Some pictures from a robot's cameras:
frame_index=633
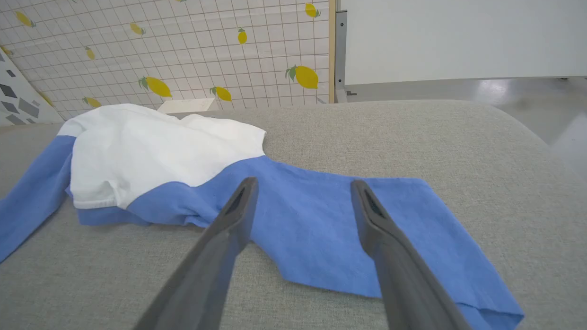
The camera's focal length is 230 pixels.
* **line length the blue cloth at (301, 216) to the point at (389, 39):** 935 millimeters
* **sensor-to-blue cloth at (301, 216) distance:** 216 millimeters
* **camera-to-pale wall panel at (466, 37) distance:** 857 millimeters
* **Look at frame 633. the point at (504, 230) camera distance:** 214 millimeters
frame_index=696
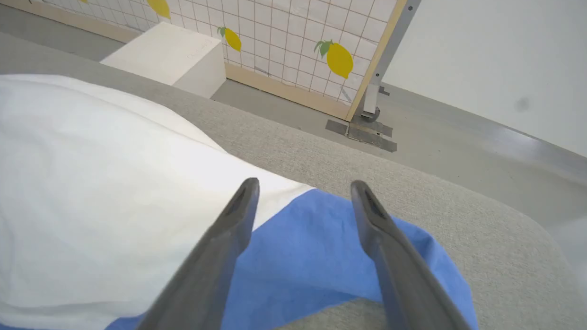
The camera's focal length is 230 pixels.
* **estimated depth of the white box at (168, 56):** 652 millimeters
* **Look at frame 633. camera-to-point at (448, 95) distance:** 1047 millimeters
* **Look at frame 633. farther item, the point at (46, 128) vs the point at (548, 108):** the point at (548, 108)
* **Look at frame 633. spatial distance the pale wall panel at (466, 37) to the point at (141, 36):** 1193 millimeters
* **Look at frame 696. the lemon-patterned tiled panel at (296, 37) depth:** 640 millimeters
